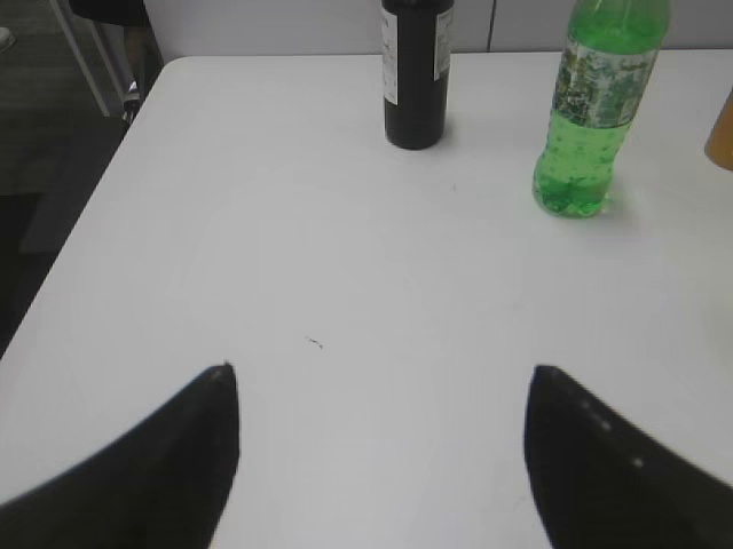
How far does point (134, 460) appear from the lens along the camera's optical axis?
0.265ft

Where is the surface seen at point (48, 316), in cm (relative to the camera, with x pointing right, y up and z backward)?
(-22.2, -4.0, -39.3)

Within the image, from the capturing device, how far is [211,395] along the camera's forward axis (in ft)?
0.335

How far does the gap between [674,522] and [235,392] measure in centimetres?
8.2

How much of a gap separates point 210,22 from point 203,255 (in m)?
0.322

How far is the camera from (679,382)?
36.0 centimetres

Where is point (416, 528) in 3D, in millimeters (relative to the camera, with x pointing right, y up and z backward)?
(25, -144, -301)

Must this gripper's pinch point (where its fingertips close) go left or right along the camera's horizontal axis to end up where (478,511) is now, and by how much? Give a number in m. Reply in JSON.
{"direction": "right", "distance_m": 0.056}

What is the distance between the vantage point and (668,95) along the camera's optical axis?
589 mm

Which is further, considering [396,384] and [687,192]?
[687,192]

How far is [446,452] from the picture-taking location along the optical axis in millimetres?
329

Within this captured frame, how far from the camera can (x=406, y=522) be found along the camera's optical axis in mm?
303

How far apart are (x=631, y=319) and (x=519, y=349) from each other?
86 millimetres

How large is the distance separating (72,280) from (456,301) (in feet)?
0.919

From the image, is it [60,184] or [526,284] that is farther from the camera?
[60,184]

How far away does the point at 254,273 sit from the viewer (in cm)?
42.0

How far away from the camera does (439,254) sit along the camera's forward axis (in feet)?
1.429

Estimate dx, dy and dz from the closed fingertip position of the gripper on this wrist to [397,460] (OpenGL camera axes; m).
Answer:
(0.014, -0.084, -0.206)

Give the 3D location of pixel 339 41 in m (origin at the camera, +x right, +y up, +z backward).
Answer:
(-0.034, 0.244, -0.633)

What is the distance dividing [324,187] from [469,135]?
15.5 centimetres

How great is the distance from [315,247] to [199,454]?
34.5 centimetres

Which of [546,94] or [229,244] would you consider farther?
[546,94]

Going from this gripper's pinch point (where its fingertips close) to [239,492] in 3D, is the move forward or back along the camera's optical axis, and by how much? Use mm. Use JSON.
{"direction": "forward", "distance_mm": 193}

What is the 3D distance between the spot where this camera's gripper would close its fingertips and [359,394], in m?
0.240

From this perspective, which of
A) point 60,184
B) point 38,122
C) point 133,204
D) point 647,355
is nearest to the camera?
point 647,355

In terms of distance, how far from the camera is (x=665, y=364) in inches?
14.54

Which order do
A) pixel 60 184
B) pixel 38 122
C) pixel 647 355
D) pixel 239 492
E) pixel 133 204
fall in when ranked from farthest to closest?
pixel 38 122
pixel 60 184
pixel 133 204
pixel 647 355
pixel 239 492
